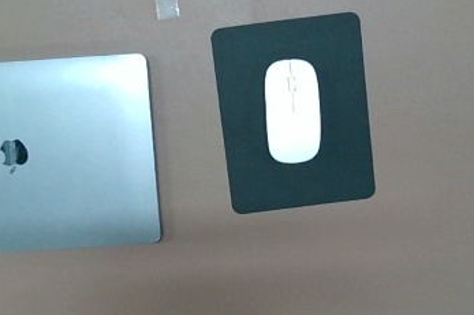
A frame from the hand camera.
If this photo is mirrored horizontally, which side of the silver laptop will the white mouse be on, left or right? Left
Which appears later when sweeping across the photo from right to left, the silver laptop or the white mouse? The silver laptop
Rotating the picture 90 degrees counterclockwise, which would sit farther left, the silver laptop or the white mouse? The white mouse
